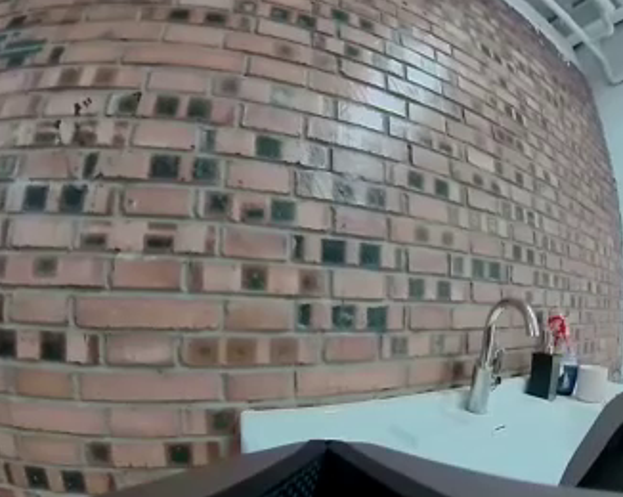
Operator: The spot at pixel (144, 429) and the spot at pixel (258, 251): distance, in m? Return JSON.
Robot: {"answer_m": 0.358}
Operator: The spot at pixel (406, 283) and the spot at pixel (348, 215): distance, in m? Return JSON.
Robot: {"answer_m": 0.185}
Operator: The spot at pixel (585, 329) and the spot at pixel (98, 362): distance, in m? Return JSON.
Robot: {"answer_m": 1.498}
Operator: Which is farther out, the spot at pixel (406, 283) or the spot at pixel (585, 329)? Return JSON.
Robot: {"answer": "spot at pixel (585, 329)"}
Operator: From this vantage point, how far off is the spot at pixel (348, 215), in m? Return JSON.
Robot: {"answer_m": 0.555}
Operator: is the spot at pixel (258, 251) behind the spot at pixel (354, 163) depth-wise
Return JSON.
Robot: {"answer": false}
